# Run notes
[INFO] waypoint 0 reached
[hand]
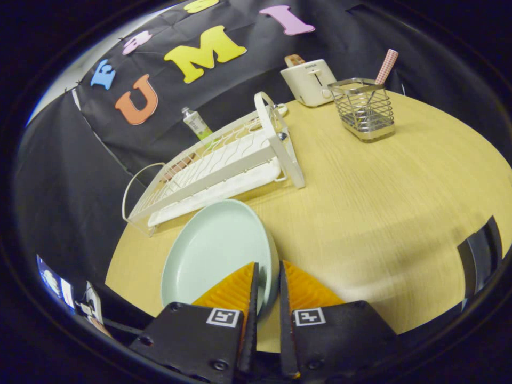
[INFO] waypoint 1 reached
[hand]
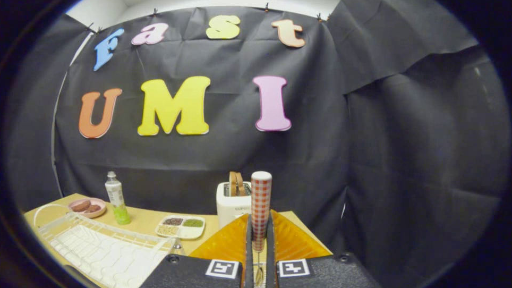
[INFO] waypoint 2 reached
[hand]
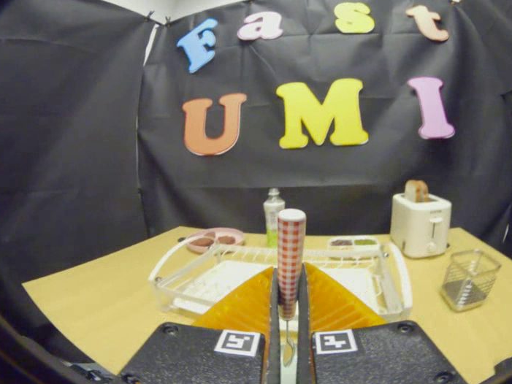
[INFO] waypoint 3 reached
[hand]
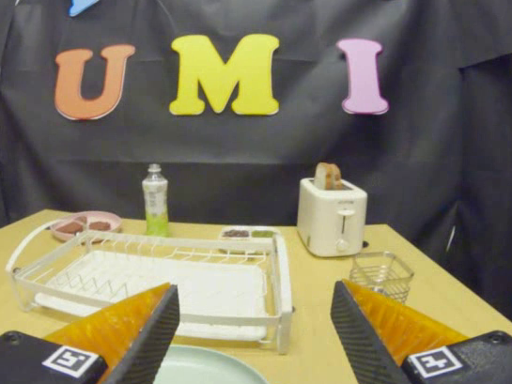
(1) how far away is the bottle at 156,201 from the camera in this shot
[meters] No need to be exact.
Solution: Somewhere near 0.70 m.
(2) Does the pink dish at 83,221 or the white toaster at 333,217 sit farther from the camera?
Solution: The farther one is the pink dish.
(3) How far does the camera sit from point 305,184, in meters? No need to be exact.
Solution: Point 305,184 sits about 0.76 m away.
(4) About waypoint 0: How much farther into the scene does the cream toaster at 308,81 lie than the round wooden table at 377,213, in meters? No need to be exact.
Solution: The cream toaster at 308,81 is farther by 0.22 m.
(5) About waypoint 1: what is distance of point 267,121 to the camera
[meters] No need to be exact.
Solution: 0.77 m from the camera.
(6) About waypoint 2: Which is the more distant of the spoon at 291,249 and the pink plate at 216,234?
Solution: The pink plate sits farther back.
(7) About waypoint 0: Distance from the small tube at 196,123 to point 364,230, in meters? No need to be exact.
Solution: Just about 0.61 m.
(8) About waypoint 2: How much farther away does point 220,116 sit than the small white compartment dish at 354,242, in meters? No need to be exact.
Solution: Estimated 0.30 m.
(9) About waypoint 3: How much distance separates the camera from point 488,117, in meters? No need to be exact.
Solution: It's roughly 0.76 m from the lens.
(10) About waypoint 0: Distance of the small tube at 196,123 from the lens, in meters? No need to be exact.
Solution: 0.54 m or so.
